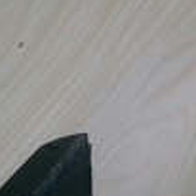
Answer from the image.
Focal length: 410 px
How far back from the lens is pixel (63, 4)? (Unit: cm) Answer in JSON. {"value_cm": 30.8}
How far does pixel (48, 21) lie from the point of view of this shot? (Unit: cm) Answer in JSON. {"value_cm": 30.0}
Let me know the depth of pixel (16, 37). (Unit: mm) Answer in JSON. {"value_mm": 295}
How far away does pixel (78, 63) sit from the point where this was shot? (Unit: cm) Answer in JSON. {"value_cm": 27.6}
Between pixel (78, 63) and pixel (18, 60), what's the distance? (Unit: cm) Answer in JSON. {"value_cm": 3.9}
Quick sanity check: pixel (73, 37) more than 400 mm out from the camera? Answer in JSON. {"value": false}
